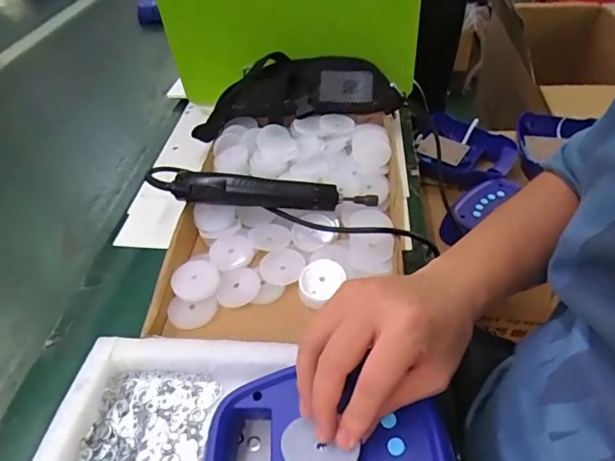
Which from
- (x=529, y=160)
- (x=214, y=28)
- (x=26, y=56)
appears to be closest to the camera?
(x=214, y=28)

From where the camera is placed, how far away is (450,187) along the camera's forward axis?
0.774 meters

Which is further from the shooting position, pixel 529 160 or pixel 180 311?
pixel 529 160

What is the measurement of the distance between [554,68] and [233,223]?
5.479 feet

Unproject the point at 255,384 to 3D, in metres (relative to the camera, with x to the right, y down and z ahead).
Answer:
(-0.040, 0.119, 0.349)

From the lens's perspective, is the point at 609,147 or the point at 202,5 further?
the point at 202,5

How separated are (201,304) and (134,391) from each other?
115 millimetres

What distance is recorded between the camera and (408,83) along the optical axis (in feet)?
2.433

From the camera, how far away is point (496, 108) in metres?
1.630

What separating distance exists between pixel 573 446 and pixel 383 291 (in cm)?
14.0

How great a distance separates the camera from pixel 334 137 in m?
0.652

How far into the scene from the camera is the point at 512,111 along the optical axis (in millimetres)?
1628

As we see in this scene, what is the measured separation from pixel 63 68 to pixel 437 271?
3.703 ft

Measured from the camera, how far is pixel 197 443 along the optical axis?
36.6 cm

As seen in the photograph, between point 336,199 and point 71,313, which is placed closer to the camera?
point 71,313

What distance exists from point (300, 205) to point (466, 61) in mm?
1890

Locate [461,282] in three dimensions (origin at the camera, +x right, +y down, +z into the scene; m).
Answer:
(0.112, 0.038, 0.328)

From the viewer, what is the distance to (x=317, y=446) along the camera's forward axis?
0.991ft

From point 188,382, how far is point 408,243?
0.287m

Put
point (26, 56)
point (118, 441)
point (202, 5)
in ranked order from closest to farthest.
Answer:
point (118, 441)
point (202, 5)
point (26, 56)

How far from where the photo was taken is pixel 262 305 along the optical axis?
484 mm

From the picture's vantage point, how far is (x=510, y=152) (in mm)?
805

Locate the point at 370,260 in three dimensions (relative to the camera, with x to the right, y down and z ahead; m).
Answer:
(0.071, 0.034, 0.505)
